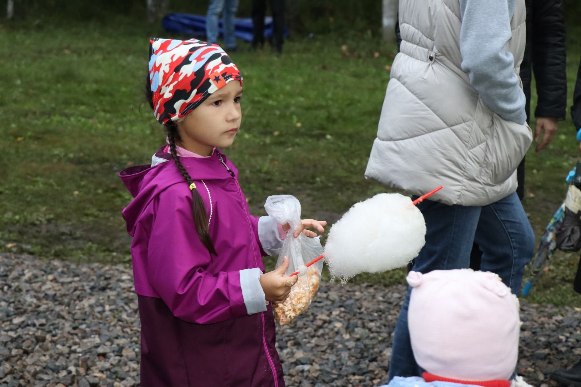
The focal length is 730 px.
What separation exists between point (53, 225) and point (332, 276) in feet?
13.1

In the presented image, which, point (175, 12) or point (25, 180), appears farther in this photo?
point (175, 12)

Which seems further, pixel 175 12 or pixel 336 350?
pixel 175 12

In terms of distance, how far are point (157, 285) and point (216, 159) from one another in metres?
0.46

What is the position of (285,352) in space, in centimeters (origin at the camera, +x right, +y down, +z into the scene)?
(-2, 85, 392)

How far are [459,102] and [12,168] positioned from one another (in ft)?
17.7

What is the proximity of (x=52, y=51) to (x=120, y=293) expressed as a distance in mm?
10066

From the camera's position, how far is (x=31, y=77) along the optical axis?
1092 centimetres

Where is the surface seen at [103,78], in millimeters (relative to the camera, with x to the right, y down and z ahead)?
(-2801, -1723, 10945)

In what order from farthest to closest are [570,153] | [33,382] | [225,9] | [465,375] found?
[225,9] > [570,153] > [33,382] > [465,375]

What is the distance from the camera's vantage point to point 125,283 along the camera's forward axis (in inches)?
185

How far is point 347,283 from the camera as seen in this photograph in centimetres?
488

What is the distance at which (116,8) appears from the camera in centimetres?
2006

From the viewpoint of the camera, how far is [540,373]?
3611 mm

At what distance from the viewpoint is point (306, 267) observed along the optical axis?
230cm

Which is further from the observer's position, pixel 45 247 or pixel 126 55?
pixel 126 55

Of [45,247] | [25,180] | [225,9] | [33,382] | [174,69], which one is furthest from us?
[225,9]

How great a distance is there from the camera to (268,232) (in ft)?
8.04

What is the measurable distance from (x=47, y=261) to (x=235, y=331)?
10.5ft

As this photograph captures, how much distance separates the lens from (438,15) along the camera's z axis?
2574 millimetres

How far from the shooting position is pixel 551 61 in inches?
138

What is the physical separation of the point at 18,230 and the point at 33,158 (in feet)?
6.41

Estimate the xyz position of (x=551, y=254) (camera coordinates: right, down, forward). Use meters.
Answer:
(1.25, 0.29, 3.50)
